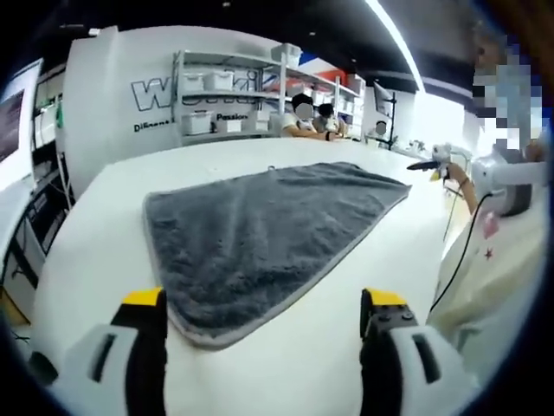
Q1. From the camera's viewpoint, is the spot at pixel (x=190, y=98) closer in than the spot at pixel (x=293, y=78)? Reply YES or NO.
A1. YES

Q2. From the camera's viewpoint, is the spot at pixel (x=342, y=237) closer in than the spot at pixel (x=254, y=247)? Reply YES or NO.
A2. NO

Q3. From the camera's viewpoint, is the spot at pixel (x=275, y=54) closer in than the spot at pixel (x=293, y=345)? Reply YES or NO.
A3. NO

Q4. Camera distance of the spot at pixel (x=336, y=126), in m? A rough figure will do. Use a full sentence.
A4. The camera sees the spot at pixel (x=336, y=126) at a depth of 1.5 metres.

